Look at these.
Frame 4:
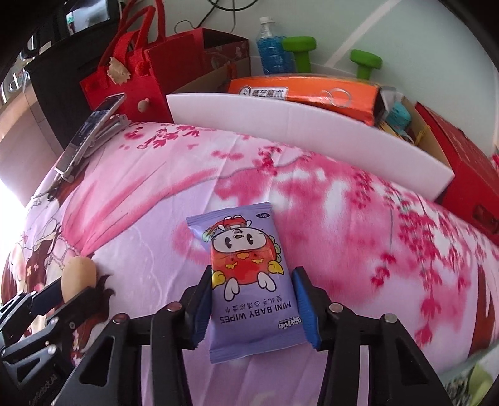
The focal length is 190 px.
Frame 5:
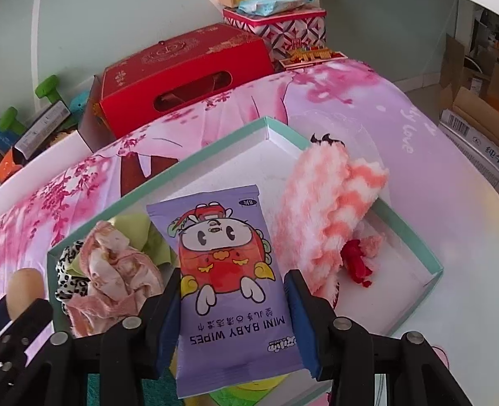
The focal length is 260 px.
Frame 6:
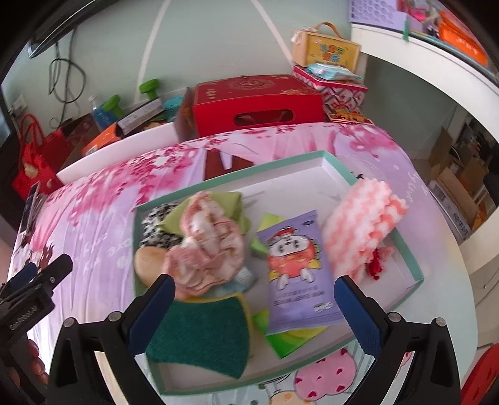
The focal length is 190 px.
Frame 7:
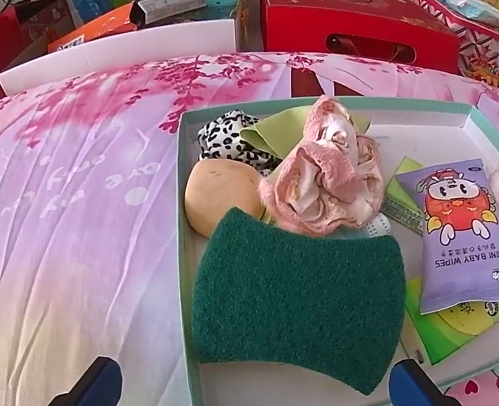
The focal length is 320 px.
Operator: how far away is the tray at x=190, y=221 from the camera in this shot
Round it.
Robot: ~8 inches
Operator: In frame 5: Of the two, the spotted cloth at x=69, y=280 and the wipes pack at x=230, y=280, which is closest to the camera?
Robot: the wipes pack
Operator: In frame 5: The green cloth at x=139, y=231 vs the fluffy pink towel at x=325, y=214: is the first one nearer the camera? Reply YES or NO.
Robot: NO
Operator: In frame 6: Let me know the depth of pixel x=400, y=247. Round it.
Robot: ~7 inches
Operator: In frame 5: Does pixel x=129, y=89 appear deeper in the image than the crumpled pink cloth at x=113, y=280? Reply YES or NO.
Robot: YES
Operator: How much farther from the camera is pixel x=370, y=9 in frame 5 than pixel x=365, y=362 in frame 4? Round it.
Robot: 23 inches
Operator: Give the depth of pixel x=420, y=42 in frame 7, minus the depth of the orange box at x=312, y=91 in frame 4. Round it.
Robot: 10 inches
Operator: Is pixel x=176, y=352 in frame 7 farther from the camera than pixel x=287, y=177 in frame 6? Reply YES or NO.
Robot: NO
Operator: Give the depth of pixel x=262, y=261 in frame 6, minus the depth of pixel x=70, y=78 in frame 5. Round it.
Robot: -11 inches
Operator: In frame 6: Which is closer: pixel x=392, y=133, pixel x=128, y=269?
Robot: pixel x=128, y=269
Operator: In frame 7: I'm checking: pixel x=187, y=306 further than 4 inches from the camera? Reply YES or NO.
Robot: YES
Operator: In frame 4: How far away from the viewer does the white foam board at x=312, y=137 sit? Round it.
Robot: ~8 inches
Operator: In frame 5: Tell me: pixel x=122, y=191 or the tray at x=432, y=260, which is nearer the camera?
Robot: the tray at x=432, y=260
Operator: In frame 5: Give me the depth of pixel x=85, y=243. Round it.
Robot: ~6 inches
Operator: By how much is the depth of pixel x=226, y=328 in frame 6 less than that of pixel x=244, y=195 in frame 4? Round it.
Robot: 1 inch
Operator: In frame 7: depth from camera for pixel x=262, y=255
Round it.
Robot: ~6 inches
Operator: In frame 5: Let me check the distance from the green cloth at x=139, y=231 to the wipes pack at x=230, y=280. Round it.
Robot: ~5 inches
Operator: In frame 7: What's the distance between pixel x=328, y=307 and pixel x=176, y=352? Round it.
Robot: ~3 inches
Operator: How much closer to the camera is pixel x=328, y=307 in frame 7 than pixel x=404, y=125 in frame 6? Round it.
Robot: 25 inches
